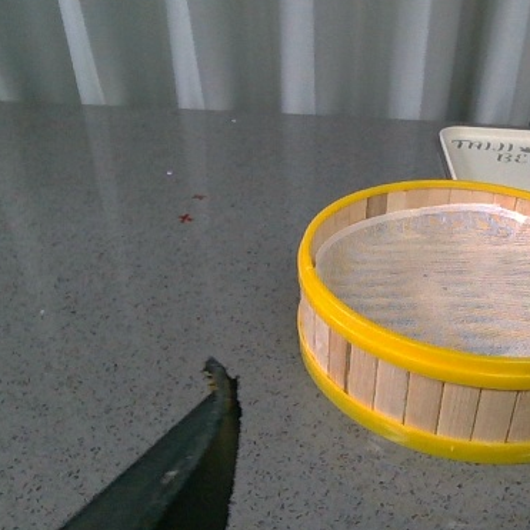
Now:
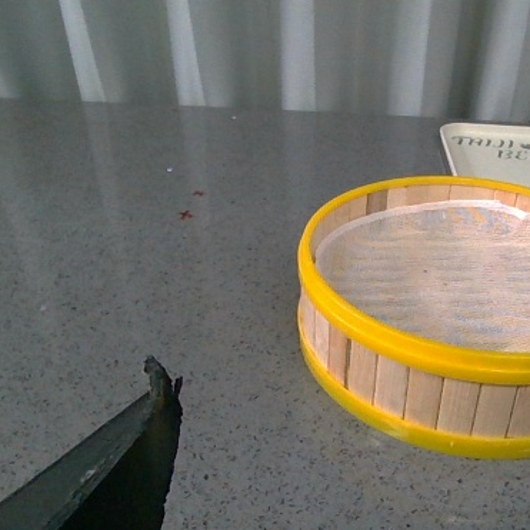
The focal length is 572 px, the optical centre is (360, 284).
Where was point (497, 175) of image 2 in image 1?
[497, 178]
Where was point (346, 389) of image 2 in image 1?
[346, 393]
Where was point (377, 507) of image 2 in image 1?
[377, 513]
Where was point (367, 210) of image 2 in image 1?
[367, 214]
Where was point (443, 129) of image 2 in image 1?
[443, 132]
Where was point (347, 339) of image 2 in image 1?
[347, 343]
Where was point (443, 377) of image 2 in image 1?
[443, 382]
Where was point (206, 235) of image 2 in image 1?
[206, 238]
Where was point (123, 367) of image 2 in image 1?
[122, 372]
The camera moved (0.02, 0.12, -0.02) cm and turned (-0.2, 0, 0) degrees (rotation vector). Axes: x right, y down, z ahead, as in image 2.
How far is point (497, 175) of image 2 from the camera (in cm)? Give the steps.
Match in image 1: (497, 178)
Lens distortion: small
Corrected for the turn = (497, 178) rotated by (0.2, 0, 0) degrees = (497, 176)
Parallax in y = 176 - 175 = 1 px, too small to triangulate
Depth by eye ≈ 63.7 cm
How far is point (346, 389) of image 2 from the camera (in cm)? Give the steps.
Match in image 1: (346, 393)
Lens distortion: small
Corrected for the turn = (346, 393) rotated by (0.2, 0, 0) degrees = (346, 391)
Parallax in y = 391 - 389 = 2 px, too small to triangulate
Depth by eye ≈ 31.4 cm
